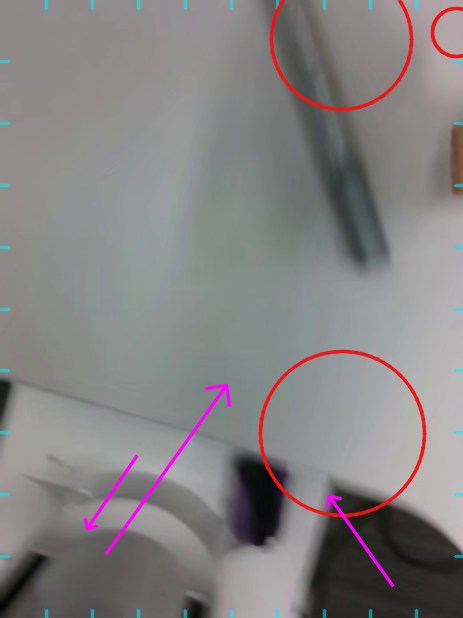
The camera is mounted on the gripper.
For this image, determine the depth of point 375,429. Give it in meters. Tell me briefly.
Roughly 0.207 m.
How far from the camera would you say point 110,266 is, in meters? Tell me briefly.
0.206 m from the camera.
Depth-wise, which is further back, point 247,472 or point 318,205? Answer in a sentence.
Point 247,472 is the farther one.
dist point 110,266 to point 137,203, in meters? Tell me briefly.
~0.024 m
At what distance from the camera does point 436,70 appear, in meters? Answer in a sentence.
It's roughly 0.202 m from the lens.
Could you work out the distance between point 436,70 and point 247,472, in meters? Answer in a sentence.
That's roughly 0.563 m.
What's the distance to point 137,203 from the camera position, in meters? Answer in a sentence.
The depth is 0.205 m.
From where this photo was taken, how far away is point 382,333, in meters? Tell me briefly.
0.206 m from the camera.
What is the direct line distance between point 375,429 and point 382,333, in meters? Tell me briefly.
Best guess: 0.034 m.
